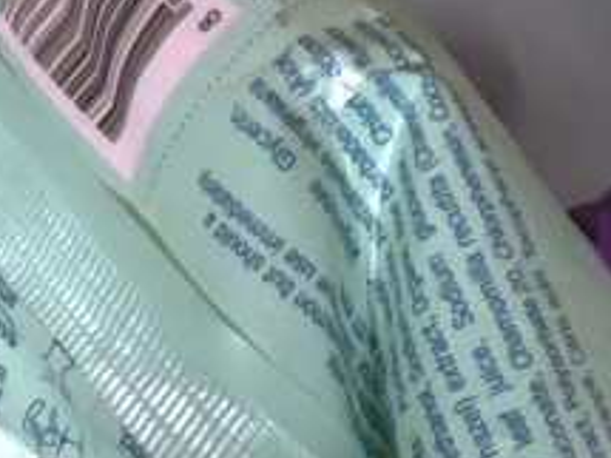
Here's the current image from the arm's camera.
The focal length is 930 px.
**Question:** how about the spot at [558, 140], is it farther than 11 in from the camera
(Y/N)
**Answer:** Y

**Question:** Tell me the distance between the spot at [461, 18] and the spot at [575, 103]. [inches]
**Answer:** 2.2 in

**Question:** The spot at [461, 18] is further than the spot at [481, 348] by how much? [inches]
**Answer:** 11.9 in

**Question:** depth from camera for the spot at [314, 385]
[inches]
**Answer:** 3.0 in

**Question:** what is distance between the spot at [552, 9] and the spot at [458, 27]
[inches]
**Answer:** 1.5 in

